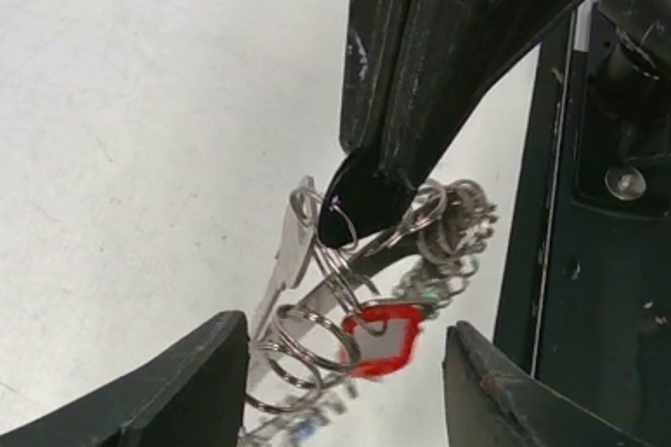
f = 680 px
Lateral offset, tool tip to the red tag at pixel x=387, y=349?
Right: 0.010 m.
